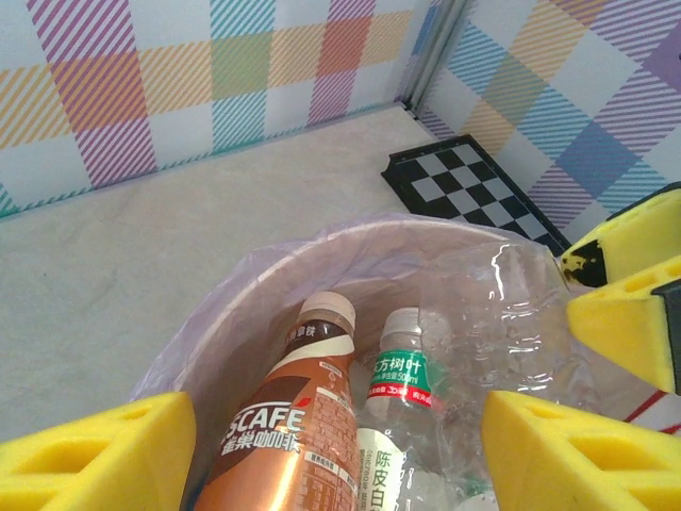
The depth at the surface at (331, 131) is 71cm.
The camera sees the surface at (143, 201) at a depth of 55cm.
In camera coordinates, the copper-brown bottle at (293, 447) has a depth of 15cm.
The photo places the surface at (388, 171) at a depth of 66cm.
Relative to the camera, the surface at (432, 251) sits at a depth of 24cm.
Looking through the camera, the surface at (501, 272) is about 18cm away.
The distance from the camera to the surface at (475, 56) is 72cm.
